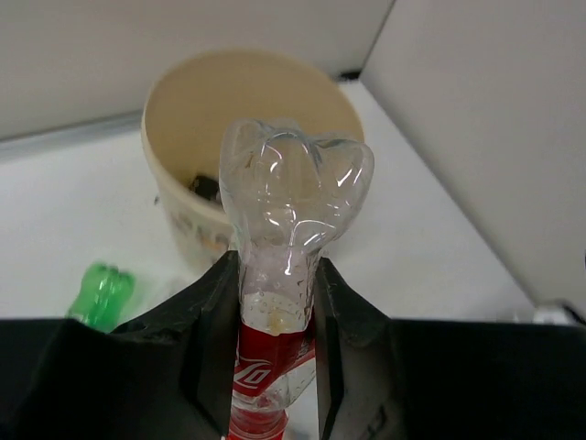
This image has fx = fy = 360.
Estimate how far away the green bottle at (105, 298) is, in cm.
42.9
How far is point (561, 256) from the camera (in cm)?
58.5
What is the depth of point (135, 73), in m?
0.580
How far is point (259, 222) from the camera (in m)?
0.137
